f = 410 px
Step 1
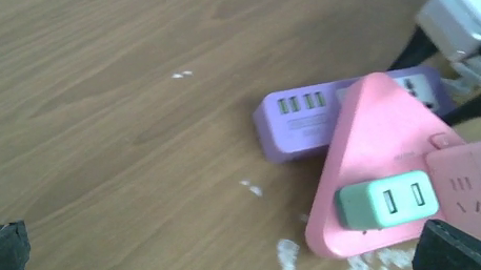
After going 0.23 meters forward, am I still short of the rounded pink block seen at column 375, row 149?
No

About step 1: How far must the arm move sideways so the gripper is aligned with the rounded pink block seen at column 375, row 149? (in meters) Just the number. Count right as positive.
+0.105

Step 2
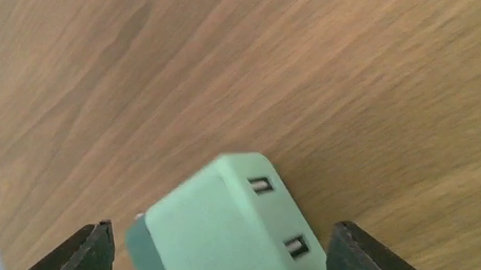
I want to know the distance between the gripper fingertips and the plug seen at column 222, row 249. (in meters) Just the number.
0.007

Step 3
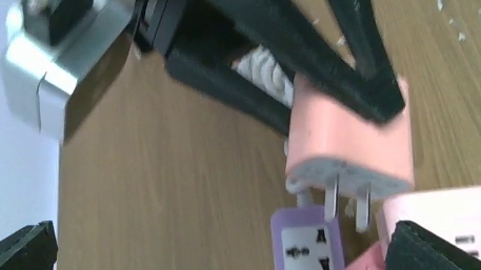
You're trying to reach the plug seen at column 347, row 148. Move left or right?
right

